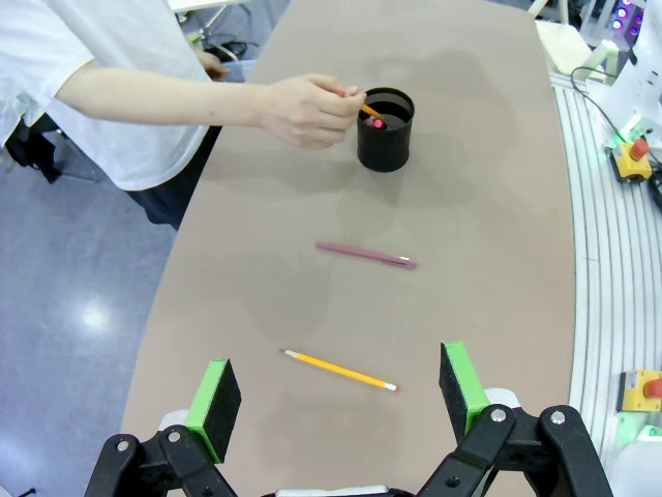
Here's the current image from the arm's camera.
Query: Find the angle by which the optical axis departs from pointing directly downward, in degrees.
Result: 23 degrees
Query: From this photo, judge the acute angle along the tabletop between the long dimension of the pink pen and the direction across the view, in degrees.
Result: 15 degrees
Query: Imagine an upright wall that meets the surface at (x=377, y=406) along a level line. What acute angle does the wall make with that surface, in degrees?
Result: 90 degrees
